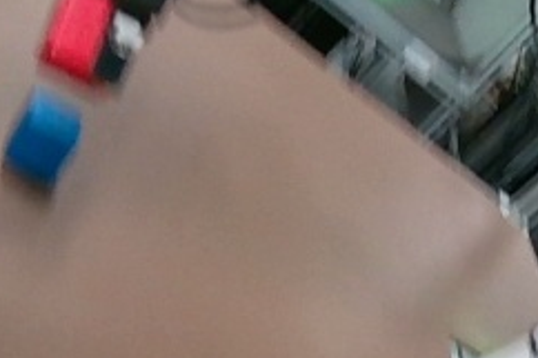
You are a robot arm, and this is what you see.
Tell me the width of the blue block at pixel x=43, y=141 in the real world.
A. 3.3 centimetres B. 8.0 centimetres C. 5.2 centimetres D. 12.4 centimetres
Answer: C
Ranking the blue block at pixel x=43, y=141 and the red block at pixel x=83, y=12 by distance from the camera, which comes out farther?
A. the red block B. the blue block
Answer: B
